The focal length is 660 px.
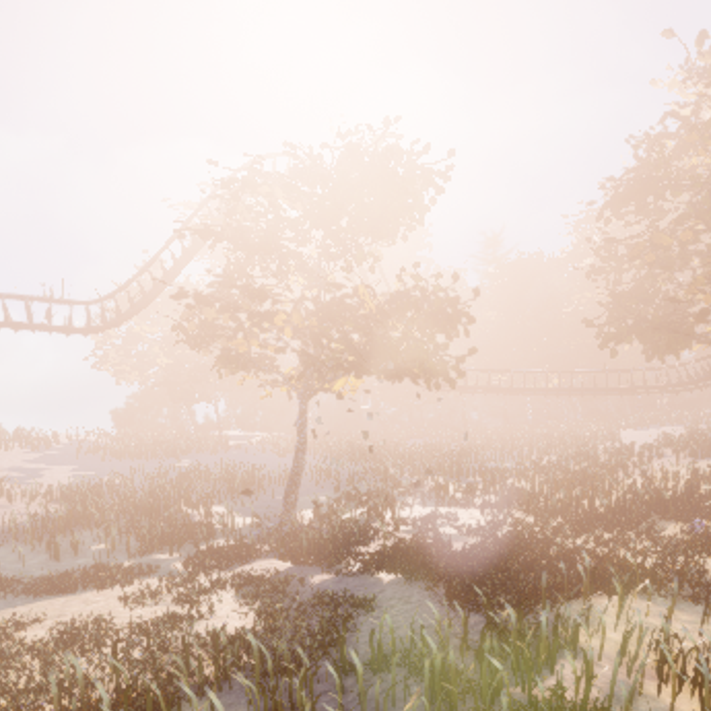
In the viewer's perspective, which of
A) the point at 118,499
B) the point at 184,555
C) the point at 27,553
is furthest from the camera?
the point at 118,499

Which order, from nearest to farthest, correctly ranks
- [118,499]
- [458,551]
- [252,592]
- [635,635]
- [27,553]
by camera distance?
[635,635] → [252,592] → [458,551] → [27,553] → [118,499]

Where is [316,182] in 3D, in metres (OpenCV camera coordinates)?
(-1.28, -6.47, 26.43)

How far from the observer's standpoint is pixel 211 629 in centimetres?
1550

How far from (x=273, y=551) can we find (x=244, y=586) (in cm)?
429

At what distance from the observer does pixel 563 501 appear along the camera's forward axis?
1015 inches

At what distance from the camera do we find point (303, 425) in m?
26.6

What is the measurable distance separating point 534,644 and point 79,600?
13629 millimetres

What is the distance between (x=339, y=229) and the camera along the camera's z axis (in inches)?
991

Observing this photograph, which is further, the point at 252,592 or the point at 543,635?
the point at 252,592

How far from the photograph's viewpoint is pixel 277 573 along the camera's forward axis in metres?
19.9

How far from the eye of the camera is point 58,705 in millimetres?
11788

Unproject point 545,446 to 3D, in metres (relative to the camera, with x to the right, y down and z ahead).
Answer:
(14.29, 6.85, 47.24)

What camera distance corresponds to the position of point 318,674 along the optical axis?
11.7m

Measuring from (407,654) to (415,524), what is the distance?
14994 millimetres

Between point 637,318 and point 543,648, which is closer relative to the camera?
point 543,648

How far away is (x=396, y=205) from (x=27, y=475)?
28.9 metres

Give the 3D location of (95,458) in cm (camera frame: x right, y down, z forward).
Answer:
(-1812, 765, 4912)

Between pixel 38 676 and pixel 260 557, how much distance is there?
30.3 feet

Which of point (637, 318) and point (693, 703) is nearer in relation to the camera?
point (693, 703)

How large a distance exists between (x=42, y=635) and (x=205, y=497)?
14.9 metres

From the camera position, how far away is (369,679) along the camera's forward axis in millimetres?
11142

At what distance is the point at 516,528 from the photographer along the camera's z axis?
23.5 metres
